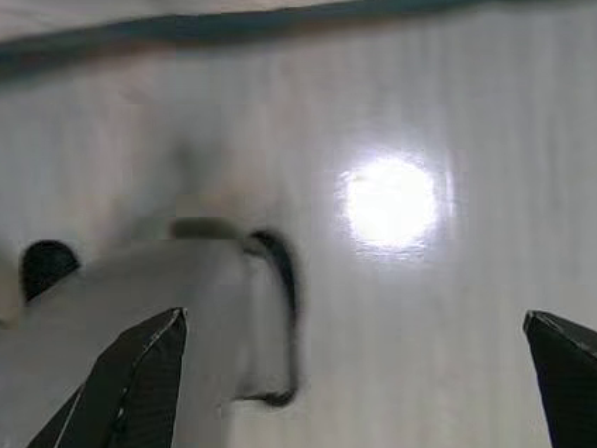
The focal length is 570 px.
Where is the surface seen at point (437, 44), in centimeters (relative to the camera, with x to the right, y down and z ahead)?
(14.3, -18.4, 59.3)

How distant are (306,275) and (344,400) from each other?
14.7 cm

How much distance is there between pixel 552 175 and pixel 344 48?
255 mm

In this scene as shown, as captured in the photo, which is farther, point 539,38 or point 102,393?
point 539,38

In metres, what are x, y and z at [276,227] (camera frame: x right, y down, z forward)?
(-0.023, 0.004, 0.608)

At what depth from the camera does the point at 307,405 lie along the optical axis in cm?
62.5

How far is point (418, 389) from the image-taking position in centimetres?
61.5

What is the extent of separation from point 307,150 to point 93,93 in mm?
233

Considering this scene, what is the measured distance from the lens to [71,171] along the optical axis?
0.61 meters

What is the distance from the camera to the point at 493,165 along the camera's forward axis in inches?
23.33

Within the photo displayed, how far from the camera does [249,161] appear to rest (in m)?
0.60

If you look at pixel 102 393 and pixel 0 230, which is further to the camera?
pixel 0 230

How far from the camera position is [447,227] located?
0.60 m

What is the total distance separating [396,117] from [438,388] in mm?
294

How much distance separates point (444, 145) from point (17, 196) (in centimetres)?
44.9

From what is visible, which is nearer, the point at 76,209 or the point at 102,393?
the point at 102,393

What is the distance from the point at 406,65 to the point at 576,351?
54.0 centimetres

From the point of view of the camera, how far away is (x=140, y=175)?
60.8 cm

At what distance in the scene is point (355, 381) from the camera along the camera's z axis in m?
0.62

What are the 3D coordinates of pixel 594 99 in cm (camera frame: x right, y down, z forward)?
(30.7, -12.9, 59.0)

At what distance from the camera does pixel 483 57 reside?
590 mm
